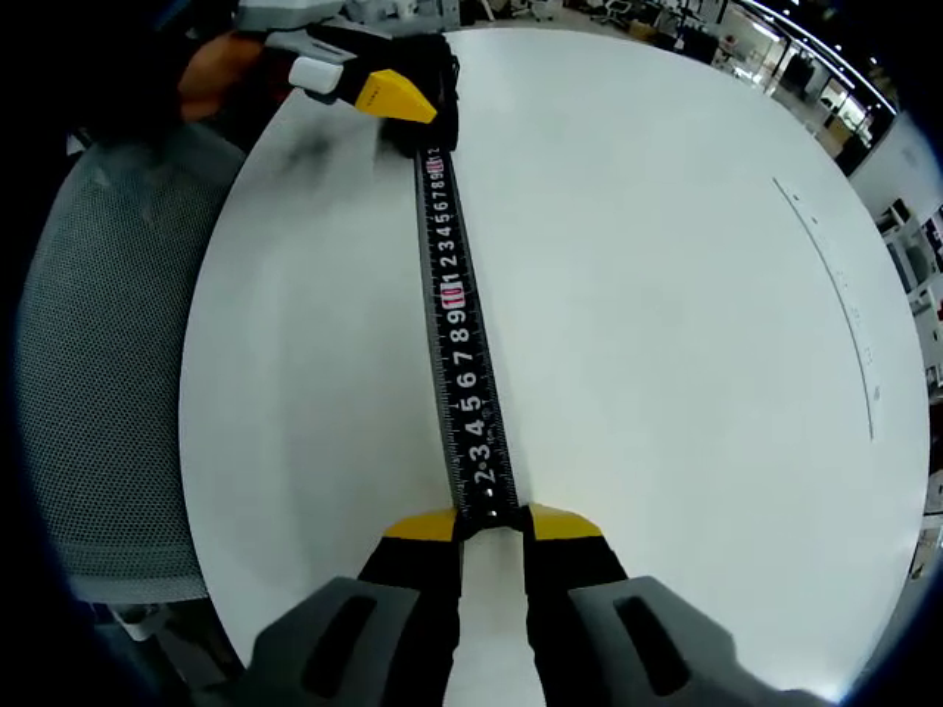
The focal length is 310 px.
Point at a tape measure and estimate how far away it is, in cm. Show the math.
Location: (466, 394)
Edges: (430, 345), (485, 334)
Span in pixels = √((485 - 430)² + (345 - 334)²) = 56 px
Real span ≈ 2.5 cm
Depth = focal length · real span / span in pixels = 310 · 2.5 / 56 = 13.8 cm
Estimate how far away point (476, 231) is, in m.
0.166
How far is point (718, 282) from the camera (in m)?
0.153
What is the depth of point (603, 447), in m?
0.133
